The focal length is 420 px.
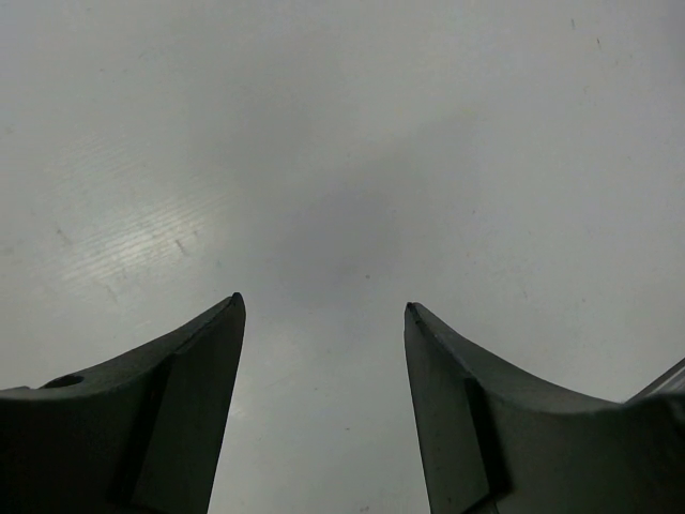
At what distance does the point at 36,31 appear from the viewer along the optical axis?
30.4 centimetres

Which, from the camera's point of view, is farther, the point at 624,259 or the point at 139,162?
the point at 624,259

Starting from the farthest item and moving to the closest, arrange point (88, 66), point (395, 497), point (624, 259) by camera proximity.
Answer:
point (624, 259) > point (395, 497) > point (88, 66)

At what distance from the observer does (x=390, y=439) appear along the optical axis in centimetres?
40.1

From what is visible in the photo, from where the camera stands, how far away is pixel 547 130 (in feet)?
1.382

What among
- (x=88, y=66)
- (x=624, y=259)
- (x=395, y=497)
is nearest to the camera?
(x=88, y=66)

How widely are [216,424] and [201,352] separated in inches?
1.12

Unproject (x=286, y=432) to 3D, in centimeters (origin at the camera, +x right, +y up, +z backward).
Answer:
(-4.9, -15.4, -37.4)

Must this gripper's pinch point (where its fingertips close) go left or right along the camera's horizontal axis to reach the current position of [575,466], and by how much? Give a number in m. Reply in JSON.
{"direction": "right", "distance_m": 0.033}

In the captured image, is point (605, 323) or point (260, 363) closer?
point (260, 363)

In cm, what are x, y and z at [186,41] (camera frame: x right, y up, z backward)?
(-12.3, 17.4, -33.0)

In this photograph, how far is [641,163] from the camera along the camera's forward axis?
45.5 centimetres

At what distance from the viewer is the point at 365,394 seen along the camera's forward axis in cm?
39.1

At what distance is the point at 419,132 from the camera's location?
38.6 cm

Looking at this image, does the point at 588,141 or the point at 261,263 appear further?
the point at 588,141

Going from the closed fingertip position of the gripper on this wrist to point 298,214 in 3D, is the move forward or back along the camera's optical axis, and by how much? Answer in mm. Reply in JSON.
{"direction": "forward", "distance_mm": 213}

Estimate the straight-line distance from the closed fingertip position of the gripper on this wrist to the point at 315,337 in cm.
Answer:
23.2

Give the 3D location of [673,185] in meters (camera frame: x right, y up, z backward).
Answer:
(0.377, 0.084, -0.469)

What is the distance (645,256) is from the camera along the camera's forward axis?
18.36 inches

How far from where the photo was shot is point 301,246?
1.199 feet

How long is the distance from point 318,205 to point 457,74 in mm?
183

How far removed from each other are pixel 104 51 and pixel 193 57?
0.212ft

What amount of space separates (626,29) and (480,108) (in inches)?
7.84

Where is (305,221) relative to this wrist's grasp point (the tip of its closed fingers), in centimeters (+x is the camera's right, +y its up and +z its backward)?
(-2.5, 5.1, -21.5)

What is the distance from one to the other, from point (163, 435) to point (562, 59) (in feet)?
1.602

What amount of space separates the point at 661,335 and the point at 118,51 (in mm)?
620

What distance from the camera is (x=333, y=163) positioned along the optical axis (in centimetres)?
36.7
